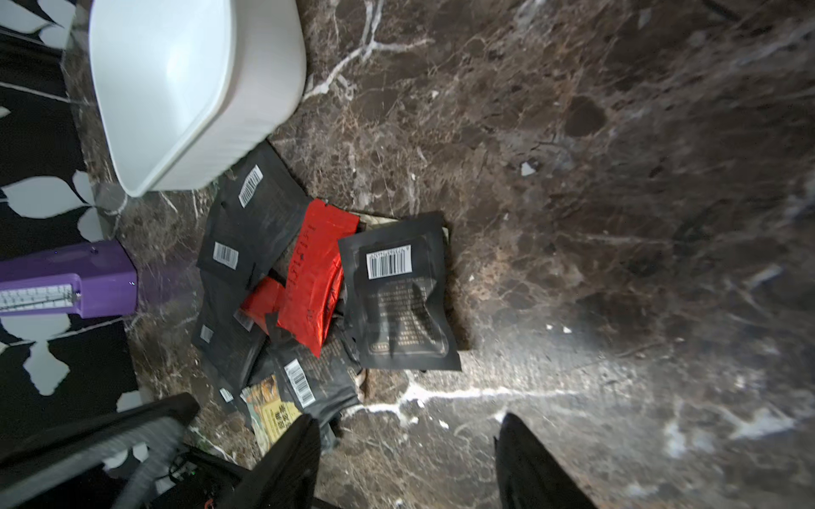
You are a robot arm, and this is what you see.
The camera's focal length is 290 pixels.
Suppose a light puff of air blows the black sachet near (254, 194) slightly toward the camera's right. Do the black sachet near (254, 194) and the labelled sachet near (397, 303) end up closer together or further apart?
closer together
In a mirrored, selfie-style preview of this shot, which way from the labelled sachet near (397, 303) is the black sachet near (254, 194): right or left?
right
